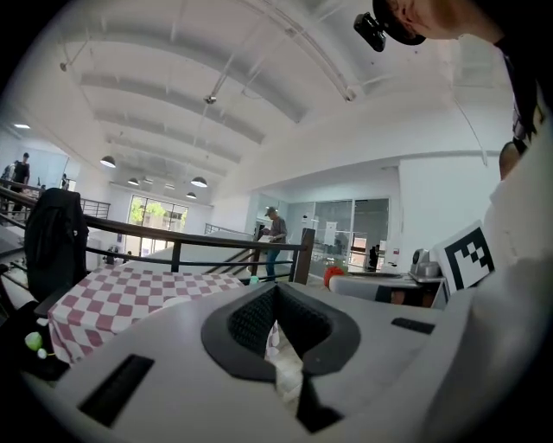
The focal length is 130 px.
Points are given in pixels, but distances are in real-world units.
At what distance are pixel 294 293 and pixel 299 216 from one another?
446.7 cm

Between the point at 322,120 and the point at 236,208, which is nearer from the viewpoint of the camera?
the point at 322,120

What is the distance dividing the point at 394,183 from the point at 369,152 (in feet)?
6.475

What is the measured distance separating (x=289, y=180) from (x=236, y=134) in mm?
2289

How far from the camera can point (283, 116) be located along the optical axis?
2.449 m

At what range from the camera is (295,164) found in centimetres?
233.0

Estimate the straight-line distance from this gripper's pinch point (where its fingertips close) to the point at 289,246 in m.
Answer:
1.561

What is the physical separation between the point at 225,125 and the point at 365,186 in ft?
12.768

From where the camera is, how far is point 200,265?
972 millimetres

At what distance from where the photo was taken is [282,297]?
9.2cm

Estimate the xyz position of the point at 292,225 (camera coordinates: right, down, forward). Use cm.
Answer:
(59.1, 17.7, 463.7)

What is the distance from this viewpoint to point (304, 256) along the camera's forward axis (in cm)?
184.7

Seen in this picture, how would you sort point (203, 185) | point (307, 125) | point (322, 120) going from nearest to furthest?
point (322, 120)
point (307, 125)
point (203, 185)

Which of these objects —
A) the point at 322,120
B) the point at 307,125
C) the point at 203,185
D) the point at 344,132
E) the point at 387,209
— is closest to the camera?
the point at 344,132

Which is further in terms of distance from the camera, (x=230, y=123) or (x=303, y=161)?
(x=230, y=123)

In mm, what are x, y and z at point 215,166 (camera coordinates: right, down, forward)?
(-2492, -2228, 4882)

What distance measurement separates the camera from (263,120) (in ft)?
8.852

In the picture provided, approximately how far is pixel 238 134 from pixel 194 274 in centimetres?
371.1

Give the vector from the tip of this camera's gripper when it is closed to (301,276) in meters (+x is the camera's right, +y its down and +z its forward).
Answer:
(0.372, 0.766, 1.690)

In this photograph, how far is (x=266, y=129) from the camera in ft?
9.876

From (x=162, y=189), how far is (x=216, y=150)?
3216mm

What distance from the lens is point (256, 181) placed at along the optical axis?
10.845 feet

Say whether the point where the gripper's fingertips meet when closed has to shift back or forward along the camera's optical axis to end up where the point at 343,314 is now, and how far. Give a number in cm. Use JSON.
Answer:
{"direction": "back", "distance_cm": 5.4}

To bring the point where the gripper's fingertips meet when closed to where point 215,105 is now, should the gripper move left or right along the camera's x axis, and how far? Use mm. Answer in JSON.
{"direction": "left", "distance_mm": 1421}

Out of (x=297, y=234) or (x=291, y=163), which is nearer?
(x=291, y=163)

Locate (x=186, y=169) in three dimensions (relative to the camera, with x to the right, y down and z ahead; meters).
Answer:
(-3.883, -2.223, 4.783)

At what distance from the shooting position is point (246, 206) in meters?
3.820
